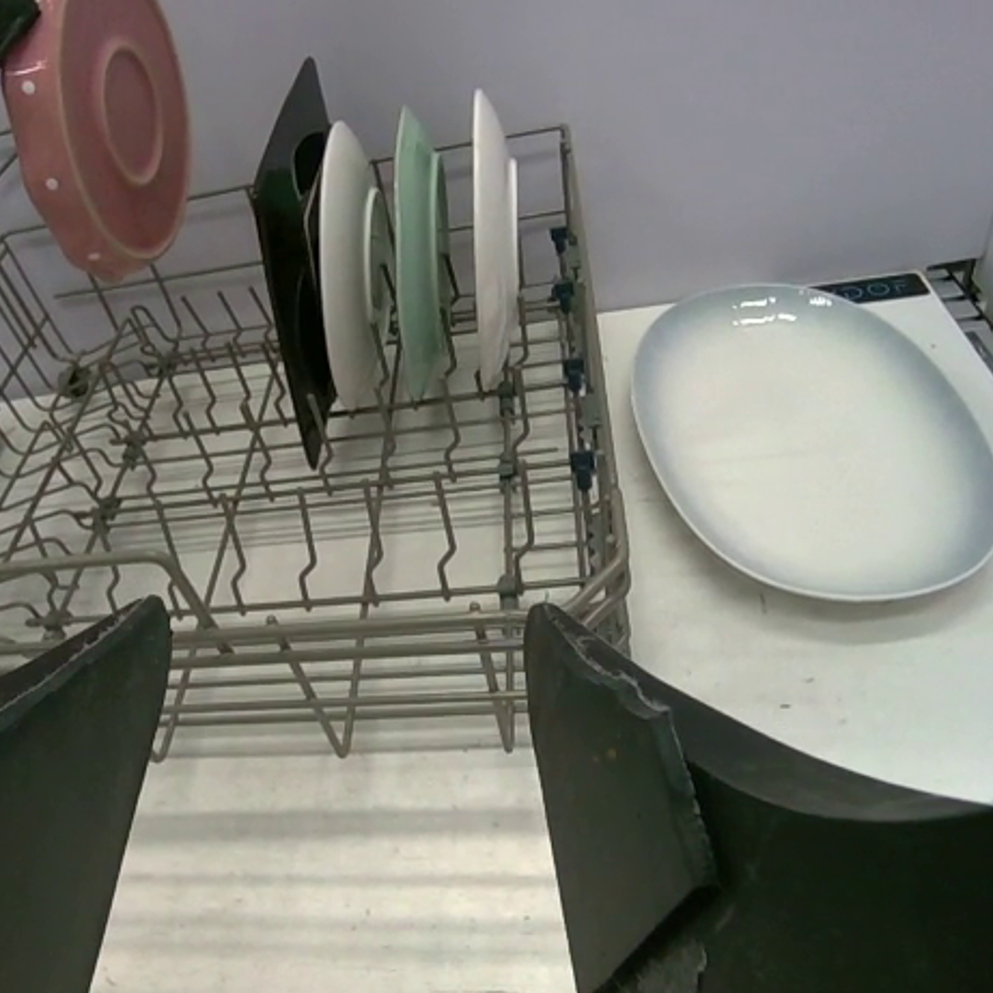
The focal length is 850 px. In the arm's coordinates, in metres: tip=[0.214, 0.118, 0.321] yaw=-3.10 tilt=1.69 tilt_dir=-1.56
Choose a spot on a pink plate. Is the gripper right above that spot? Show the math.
Pink plate: at (93, 76)
Going straight down, the gripper lands: below the picture
Error right in the picture ≈ -0.150 m
Error up in the picture ≈ 0.392 m
Picture right, in the arm's axes = (cos(yaw), sin(yaw)) = (cos(-3.10), sin(-3.10)) = (-0.999, -0.042)
Picture up, in the arm's axes = (-sin(yaw), cos(yaw)) = (0.042, -0.999)
Move = error right × picture right + error up × picture up = -0.150 × (-0.999, -0.042) + 0.392 × (0.042, -0.999) = (0.166, -0.385) m
New position = tip + move = (0.214, 0.118) + (0.166, -0.385) = (0.380, -0.267) m
Distance to move = √(0.166² + (-0.385)²) = 0.419 m
Lined up (within 0.02 m)? 0.419 ≥ 0.02, so no
